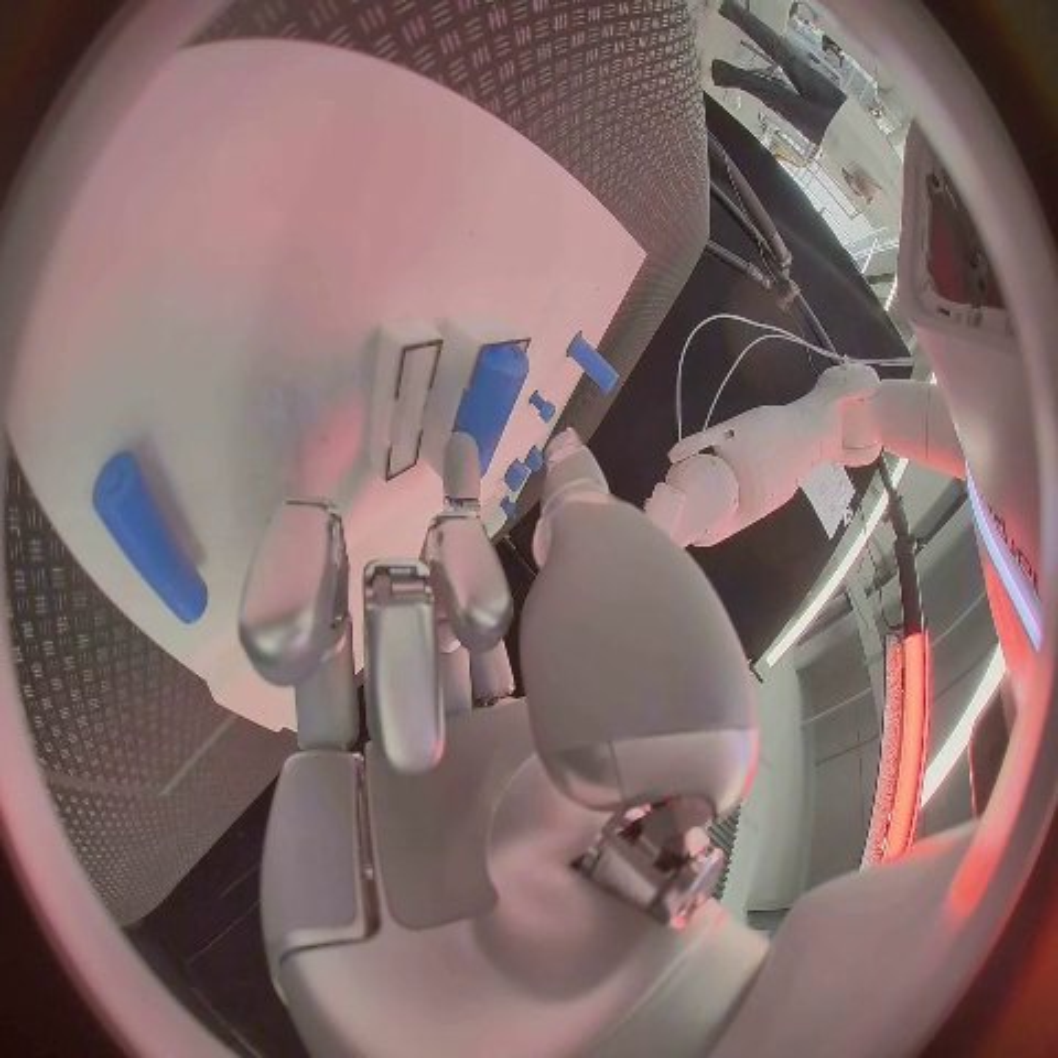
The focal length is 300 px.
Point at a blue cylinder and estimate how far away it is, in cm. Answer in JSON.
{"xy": [501, 373], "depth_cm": 11.8}
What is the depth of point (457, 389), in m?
0.120
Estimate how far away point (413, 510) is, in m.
0.185
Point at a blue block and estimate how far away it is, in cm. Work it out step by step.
Position in the image: (594, 364)
Edges: (571, 343), (613, 385)
Size in pixels = √((613 − 571)² + (385 − 343)²) = 59 px
Actual size ≈ 4.3 cm
Depth = focal length × actual size ÷ size in pixels = 300 × 4.3 ÷ 59 = 21.9 cm
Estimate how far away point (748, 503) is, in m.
0.297
